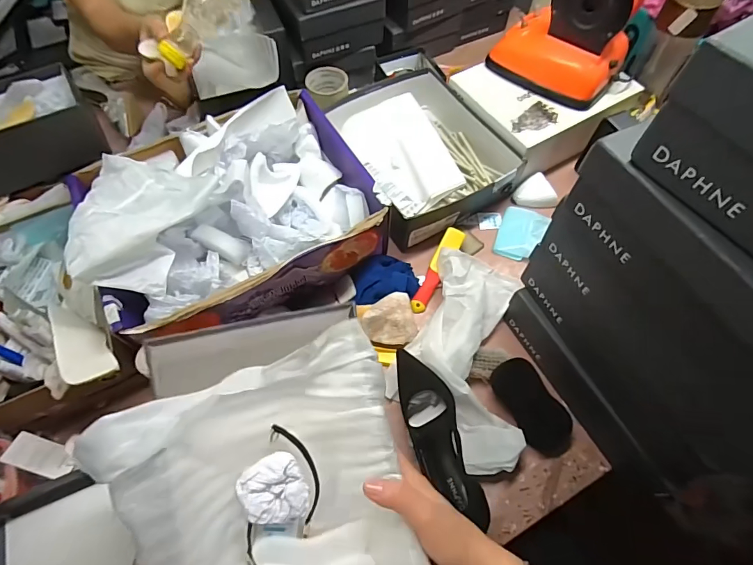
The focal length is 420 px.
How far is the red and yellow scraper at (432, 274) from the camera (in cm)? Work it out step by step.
Edge pixels: (458, 229), (413, 312)
Physical size ≈ 16.0 cm
Size in pixels = √((458 − 413)² + (312 − 229)²) = 94 px
Depth = focal length × physical size ÷ size in pixels = 420 × 16.0 ÷ 94 = 71.5 cm
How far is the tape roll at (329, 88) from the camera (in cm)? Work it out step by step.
Edge pixels: (312, 97), (346, 73)
Physical size ≈ 8.5 cm
Size in pixels = √((346 − 312)² + (97 − 73)²) = 42 px
Depth = focal length × physical size ÷ size in pixels = 420 × 8.5 ÷ 42 = 85.0 cm
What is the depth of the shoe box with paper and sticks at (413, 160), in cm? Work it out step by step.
Edge pixels: (377, 82), (453, 225)
Physical size ≈ 30.5 cm
Size in pixels = √((453 − 377)² + (225 − 82)²) = 162 px
Depth = focal length × physical size ÷ size in pixels = 420 × 30.5 ÷ 162 = 79.1 cm
